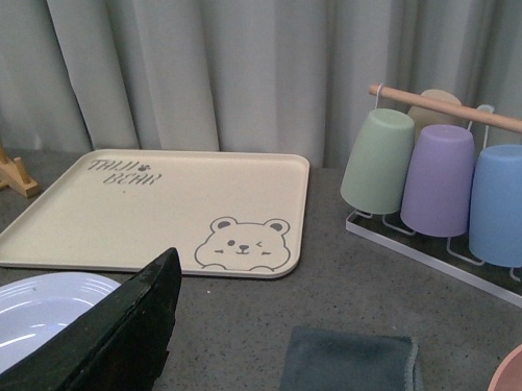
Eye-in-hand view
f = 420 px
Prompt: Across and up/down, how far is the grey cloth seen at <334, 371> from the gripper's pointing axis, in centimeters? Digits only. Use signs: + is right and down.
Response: 1.5, 27.0

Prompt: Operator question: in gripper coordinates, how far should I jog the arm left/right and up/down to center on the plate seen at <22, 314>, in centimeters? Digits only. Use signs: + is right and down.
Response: -29.2, 26.1

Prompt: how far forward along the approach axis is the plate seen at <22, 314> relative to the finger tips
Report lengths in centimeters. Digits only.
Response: 20.1

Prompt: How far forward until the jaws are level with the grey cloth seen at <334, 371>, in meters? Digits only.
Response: 0.149

